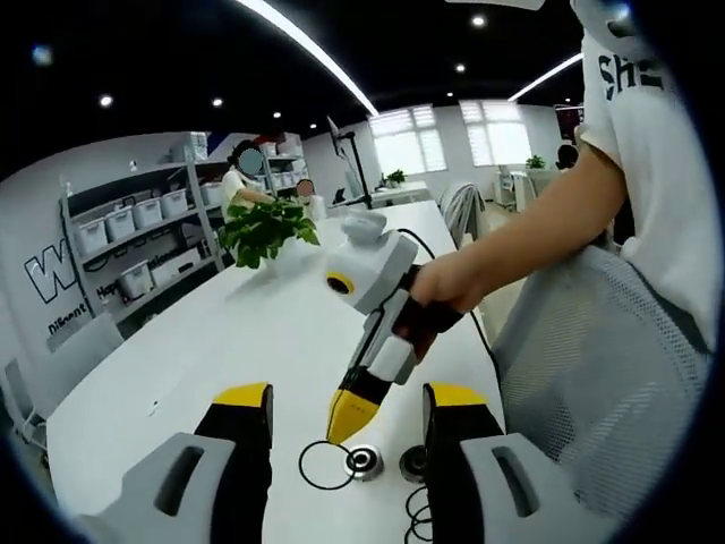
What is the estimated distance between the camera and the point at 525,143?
13.937 feet

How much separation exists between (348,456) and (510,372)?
23.3 centimetres

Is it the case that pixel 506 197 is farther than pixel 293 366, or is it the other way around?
pixel 506 197

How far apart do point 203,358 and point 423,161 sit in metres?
5.95

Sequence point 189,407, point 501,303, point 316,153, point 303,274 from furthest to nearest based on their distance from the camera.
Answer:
1. point 316,153
2. point 501,303
3. point 303,274
4. point 189,407

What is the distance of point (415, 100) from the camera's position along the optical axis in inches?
176.83

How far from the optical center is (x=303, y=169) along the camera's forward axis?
4.58 meters

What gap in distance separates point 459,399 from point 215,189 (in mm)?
2942

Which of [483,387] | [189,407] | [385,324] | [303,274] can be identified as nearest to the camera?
[385,324]

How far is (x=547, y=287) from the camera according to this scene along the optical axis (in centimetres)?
23.0

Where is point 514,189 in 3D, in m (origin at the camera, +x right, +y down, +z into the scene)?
(3.441, -1.882, 4.106)

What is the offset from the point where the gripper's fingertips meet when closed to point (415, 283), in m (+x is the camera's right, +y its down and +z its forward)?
(0.045, -0.053, 0.076)

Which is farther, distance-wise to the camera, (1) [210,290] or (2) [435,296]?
(1) [210,290]

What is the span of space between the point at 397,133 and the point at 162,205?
524.5 cm

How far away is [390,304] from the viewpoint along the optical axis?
0.18 m

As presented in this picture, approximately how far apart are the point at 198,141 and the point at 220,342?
2.80 meters

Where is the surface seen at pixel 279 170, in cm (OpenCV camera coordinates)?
(-147.4, -204.7, 414.0)

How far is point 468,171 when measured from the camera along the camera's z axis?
5.02 meters

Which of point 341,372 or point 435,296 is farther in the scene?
point 341,372

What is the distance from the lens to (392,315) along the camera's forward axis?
0.17 meters

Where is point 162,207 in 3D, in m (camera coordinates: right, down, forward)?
(-1.851, -0.660, 1.674)

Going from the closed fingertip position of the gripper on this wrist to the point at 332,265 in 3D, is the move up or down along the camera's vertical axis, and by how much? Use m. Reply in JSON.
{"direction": "up", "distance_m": 0.068}

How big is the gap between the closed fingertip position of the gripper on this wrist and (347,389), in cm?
5.4

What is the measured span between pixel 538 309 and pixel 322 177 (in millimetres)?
6080

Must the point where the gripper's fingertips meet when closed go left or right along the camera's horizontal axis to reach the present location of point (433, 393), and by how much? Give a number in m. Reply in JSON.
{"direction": "right", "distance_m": 0.029}

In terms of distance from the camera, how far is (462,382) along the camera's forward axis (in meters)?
0.27

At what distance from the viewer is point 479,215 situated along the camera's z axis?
1.02 m
